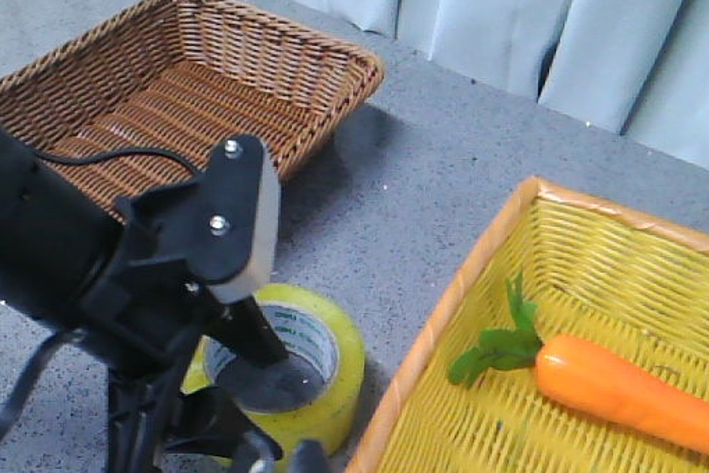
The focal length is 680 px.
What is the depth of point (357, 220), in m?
0.53
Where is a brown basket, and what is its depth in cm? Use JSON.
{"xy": [193, 68], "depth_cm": 64.3}
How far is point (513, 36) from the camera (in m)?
0.60
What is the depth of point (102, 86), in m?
0.59
